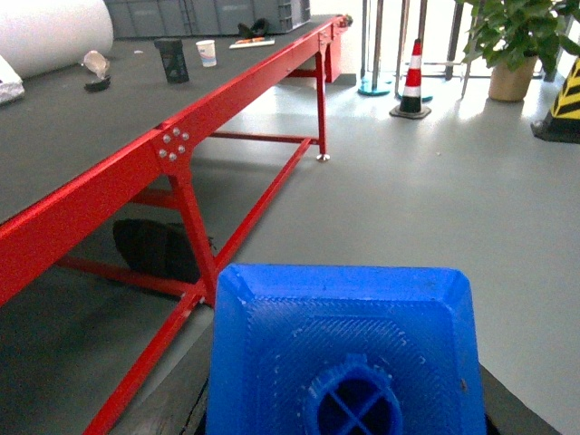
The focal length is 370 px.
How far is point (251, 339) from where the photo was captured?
0.062 meters

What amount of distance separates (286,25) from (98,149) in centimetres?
144.5

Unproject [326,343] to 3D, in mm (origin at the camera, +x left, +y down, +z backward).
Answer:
(-5, 20, -62)

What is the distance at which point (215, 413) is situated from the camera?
6.3cm

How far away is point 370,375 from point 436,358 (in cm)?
1.1

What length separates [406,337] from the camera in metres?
0.062

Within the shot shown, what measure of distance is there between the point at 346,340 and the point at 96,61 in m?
1.701

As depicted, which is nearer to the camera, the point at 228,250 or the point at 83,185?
the point at 83,185

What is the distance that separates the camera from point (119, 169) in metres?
0.779

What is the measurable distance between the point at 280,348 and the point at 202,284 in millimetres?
1375

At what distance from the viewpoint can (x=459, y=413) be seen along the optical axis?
0.199ft

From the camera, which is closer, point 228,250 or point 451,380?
point 451,380

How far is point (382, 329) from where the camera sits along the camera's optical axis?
2.46 inches

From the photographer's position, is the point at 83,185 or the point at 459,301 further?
the point at 83,185

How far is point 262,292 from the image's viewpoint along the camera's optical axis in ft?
0.210

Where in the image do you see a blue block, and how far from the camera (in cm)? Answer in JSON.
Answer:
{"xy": [344, 354], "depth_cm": 6.2}

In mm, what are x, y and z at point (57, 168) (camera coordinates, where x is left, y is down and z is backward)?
(496, -122, -749)

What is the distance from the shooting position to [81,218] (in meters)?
0.705
